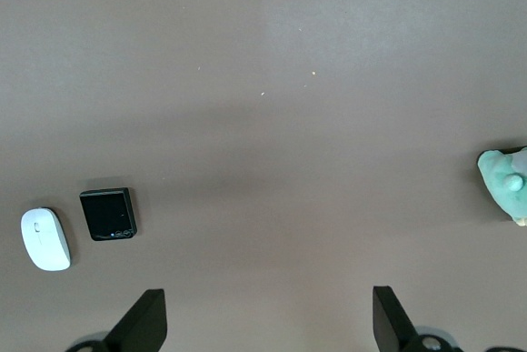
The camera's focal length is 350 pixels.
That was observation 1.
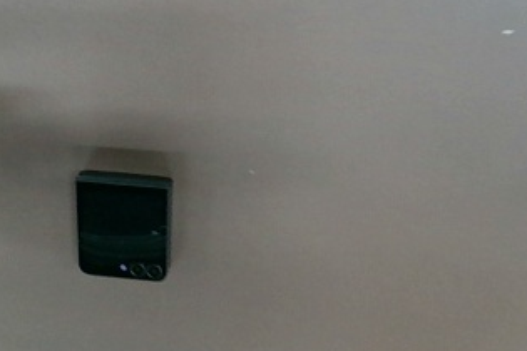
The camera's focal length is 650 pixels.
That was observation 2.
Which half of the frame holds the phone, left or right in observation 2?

left

